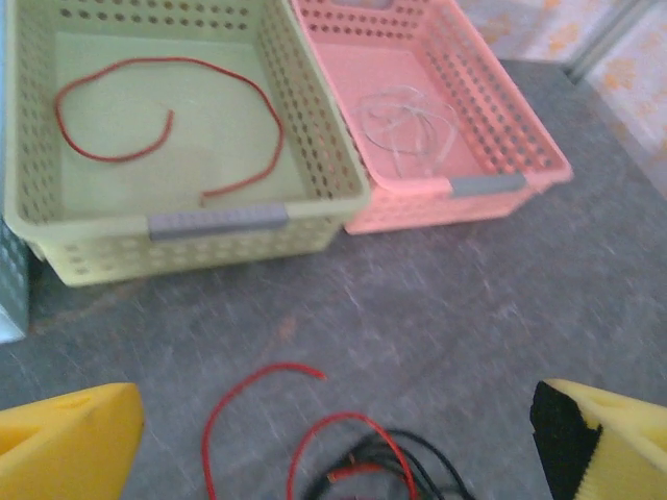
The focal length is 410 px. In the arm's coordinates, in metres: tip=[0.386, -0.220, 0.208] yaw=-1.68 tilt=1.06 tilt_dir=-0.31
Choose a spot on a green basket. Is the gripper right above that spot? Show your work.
Green basket: at (107, 223)
Where the gripper would land: (231, 472)
Error right in the image ≈ -0.088 m
Error up in the image ≈ 0.106 m
Image right, in the arm's axes = (cos(yaw), sin(yaw)) = (cos(-1.68), sin(-1.68)) = (-0.109, -0.994)
Image up, in the arm's axes = (-sin(yaw), cos(yaw)) = (0.994, -0.109)
Move = error right × image right + error up × image up = -0.088 × (-0.109, -0.994) + 0.106 × (0.994, -0.109) = (0.115, 0.076) m
Target = tip + move = (0.386, -0.220) + (0.115, 0.076) = (0.501, -0.144) m
Length of the move = √(0.115² + 0.076²) = 0.138 m
Lined up (within 0.02 m)? 0.138 ≥ 0.02, so no
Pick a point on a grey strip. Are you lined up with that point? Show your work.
Grey strip: at (261, 218)
Where the gripper would land: (231, 472)
Error right in the image ≈ -0.009 m (as if seen from straight overhead; perspective puts the point's pixel right of the landing spot)
Error up in the image ≈ 0.128 m
Image right, in the arm's axes = (cos(yaw), sin(yaw)) = (cos(-1.68), sin(-1.68)) = (-0.109, -0.994)
Image up, in the arm's axes = (-sin(yaw), cos(yaw)) = (0.994, -0.109)
Move = error right × image right + error up × image up = -0.009 × (-0.109, -0.994) + 0.128 × (0.994, -0.109) = (0.128, -0.005) m
Target = tip + move = (0.386, -0.220) + (0.128, -0.005) = (0.514, -0.225) m
Length of the move = √(0.128² + (-0.005)²) = 0.128 m
Lined up (within 0.02 m)? 0.128 ≥ 0.02, so no
